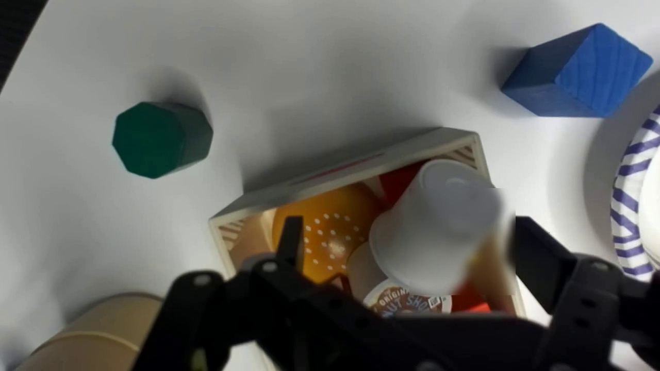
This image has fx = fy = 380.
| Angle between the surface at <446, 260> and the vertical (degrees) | 65 |
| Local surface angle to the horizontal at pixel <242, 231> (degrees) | 89 |
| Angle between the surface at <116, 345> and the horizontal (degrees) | 81 |
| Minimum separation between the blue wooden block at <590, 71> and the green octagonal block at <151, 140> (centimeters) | 16.7 |
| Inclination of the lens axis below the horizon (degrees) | 78 |
